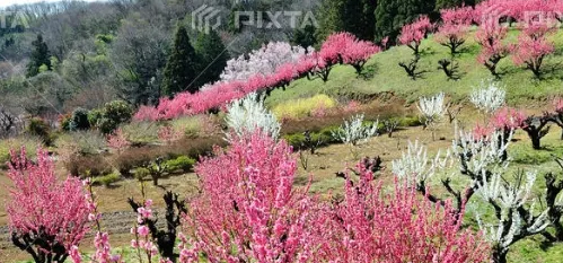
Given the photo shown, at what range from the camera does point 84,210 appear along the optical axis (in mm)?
12416

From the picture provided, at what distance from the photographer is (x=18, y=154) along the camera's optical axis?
1151 inches

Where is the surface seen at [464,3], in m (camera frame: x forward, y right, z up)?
(40.61, 15.01, 10.50)

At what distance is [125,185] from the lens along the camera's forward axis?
2293cm

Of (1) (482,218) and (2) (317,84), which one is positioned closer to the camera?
(1) (482,218)

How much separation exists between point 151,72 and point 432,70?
35.8m

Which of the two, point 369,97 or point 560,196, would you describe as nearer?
point 560,196

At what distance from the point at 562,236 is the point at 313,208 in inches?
252

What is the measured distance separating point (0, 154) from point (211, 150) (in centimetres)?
1215

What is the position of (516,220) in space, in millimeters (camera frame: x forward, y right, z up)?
(8797, 4242, -1617)

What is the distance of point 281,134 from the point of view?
27522 millimetres

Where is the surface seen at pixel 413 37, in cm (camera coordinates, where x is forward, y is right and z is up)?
(3898, 1029, 730)

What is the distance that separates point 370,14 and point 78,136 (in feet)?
93.5

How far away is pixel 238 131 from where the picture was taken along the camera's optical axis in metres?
22.8

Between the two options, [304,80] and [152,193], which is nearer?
[152,193]

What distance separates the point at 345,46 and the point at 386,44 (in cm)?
486

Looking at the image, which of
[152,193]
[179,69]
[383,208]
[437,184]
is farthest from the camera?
[179,69]

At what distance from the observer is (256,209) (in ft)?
13.4

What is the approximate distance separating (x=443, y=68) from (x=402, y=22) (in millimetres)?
13053

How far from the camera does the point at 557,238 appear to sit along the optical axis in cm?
1081

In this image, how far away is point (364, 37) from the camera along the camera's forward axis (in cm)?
4765

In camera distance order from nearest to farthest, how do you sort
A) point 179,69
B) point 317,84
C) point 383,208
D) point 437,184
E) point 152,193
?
point 383,208, point 437,184, point 152,193, point 317,84, point 179,69

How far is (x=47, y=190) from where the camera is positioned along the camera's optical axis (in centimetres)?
1283
